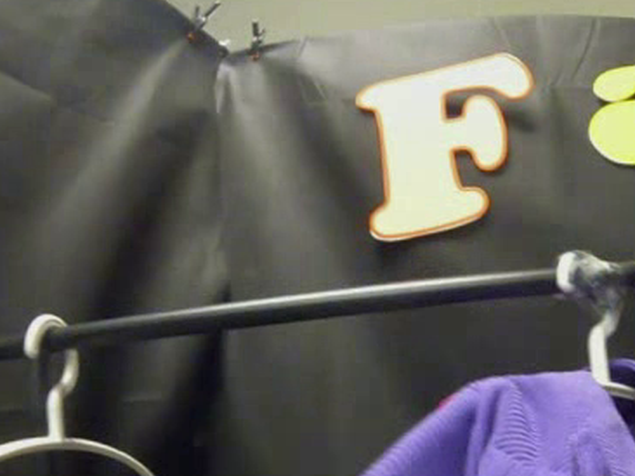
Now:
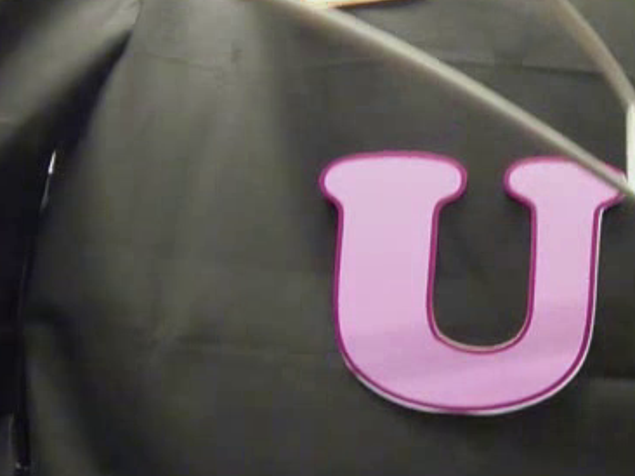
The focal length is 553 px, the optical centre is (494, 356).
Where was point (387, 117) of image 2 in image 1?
[479, 347]
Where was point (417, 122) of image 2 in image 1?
[505, 350]
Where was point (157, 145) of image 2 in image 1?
[285, 391]
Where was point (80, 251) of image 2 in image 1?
out of view
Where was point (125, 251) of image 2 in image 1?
out of view
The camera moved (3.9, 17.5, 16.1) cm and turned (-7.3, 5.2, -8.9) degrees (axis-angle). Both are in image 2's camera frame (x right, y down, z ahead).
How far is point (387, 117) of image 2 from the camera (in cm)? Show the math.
Same point in image 1: (479, 347)
Lens distortion: too large to triangulate
Depth by eye ≈ 51.5 cm
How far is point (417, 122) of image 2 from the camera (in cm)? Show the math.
Same point in image 1: (505, 350)
Lens distortion: too large to triangulate
Depth by eye ≈ 51.8 cm
